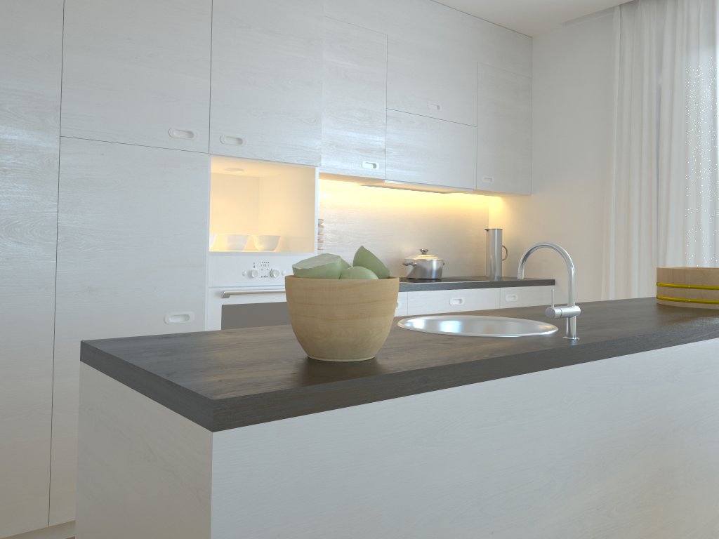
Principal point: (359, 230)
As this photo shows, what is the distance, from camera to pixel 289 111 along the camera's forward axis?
2978 mm

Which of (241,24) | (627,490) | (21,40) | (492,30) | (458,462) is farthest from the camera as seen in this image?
(492,30)

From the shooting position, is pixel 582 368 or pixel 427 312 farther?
pixel 427 312

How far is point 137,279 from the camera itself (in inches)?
99.0

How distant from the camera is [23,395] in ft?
7.38

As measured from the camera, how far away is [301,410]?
33.8 inches

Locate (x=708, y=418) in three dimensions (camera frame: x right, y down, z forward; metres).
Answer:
(0.94, 0.51, 1.67)

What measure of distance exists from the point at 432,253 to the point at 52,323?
8.80 ft

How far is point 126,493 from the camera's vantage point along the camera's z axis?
1.01 m

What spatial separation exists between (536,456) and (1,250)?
1.94 meters

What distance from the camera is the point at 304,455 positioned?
859 millimetres

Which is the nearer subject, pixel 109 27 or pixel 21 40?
pixel 21 40

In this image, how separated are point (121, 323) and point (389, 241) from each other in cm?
205

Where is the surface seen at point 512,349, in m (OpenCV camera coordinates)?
(0.30, 0.23, 1.22)

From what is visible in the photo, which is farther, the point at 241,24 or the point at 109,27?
the point at 241,24

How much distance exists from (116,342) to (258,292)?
1.62m

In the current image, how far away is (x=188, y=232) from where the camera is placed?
2.65 meters

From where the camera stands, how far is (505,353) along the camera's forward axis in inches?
45.9

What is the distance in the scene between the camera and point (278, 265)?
116 inches

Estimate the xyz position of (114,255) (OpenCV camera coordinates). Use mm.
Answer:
(-968, 98, 2458)

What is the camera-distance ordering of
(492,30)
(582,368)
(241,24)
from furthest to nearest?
(492,30)
(241,24)
(582,368)

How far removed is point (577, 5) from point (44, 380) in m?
3.61

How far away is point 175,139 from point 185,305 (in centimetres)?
71
